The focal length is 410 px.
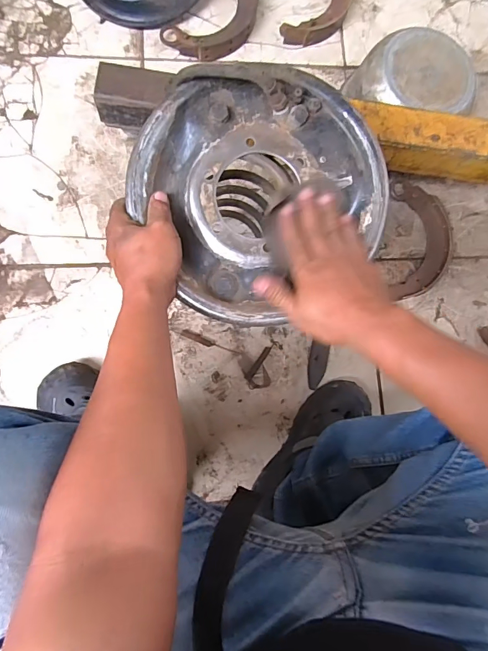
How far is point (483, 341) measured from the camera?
78.8 cm

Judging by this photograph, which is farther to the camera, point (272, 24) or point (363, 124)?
point (272, 24)

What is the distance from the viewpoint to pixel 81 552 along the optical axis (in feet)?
0.770

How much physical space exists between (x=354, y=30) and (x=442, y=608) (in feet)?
3.166

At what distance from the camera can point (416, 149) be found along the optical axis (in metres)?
0.646

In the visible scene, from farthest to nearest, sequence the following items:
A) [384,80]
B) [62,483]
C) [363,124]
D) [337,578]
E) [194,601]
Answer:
[384,80]
[363,124]
[337,578]
[194,601]
[62,483]

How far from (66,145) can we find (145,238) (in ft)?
1.535

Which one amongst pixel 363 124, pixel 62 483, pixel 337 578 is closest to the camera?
pixel 62 483

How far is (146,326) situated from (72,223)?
18.09 inches

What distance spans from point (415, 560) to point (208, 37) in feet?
2.801

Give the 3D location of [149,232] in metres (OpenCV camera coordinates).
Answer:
(-0.089, -0.087, 0.382)

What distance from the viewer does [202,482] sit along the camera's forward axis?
2.238 ft

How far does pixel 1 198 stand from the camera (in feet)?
2.277

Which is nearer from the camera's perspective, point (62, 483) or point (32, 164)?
point (62, 483)

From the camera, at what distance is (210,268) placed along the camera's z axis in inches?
17.51

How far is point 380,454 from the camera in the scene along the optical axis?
1.662 feet

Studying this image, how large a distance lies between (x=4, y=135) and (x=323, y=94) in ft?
1.912

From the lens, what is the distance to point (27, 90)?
2.358 ft

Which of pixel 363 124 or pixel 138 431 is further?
pixel 363 124

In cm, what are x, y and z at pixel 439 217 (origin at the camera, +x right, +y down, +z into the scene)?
(36.6, -20.4, 77.5)

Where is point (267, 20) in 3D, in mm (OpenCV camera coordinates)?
(46, -606, 799)

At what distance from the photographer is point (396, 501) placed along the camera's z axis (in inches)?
15.70

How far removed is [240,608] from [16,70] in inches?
34.98
